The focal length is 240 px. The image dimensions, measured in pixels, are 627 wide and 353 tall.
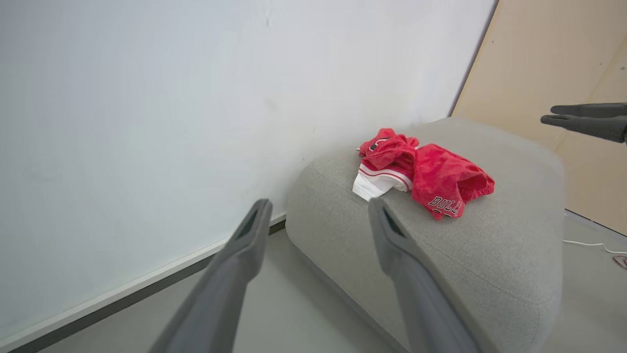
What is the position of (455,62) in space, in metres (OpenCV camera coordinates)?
(0.754, -0.671, 1.243)

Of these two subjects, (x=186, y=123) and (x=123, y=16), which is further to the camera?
(x=186, y=123)

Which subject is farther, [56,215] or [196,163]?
[196,163]

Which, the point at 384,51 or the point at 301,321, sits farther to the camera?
the point at 384,51

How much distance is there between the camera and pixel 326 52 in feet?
2.02

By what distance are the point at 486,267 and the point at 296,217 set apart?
0.41m

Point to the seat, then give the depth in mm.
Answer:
(490,240), 408 mm

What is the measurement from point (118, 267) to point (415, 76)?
1.18 meters

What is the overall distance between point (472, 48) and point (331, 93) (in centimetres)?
118.8

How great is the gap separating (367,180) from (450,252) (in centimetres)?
19.8

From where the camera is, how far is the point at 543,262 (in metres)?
0.40

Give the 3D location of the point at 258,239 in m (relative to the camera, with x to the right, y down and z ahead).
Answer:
(-0.020, 0.019, 0.087)

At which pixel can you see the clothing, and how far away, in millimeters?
(431, 174), 418 millimeters

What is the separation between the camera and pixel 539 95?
3.859 feet

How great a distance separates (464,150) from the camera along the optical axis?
71.6 centimetres

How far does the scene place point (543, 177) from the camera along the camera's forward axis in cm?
66.0

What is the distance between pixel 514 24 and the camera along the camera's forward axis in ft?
3.79

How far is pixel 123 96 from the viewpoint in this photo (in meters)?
0.37

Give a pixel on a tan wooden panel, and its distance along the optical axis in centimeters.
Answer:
[563,59], 106.7 centimeters

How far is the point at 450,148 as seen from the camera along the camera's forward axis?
71.6 centimetres
